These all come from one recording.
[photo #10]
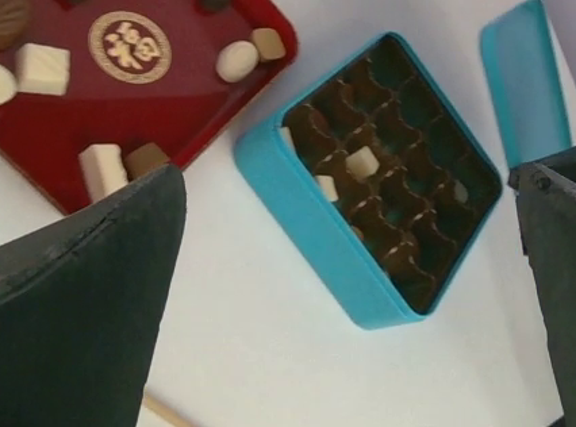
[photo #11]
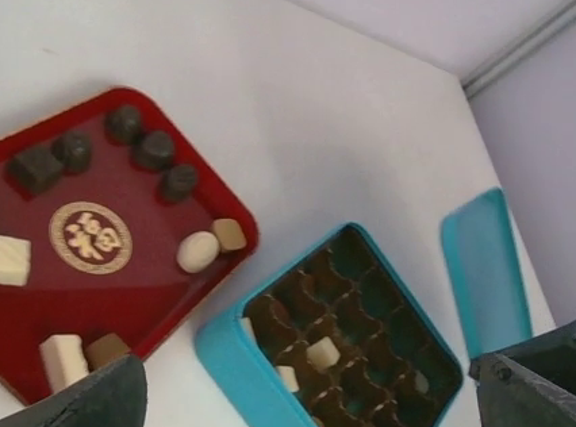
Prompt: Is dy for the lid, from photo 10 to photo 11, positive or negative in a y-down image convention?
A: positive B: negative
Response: A

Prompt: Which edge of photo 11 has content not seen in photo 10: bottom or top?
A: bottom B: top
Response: B

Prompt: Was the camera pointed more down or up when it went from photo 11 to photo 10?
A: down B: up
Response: A

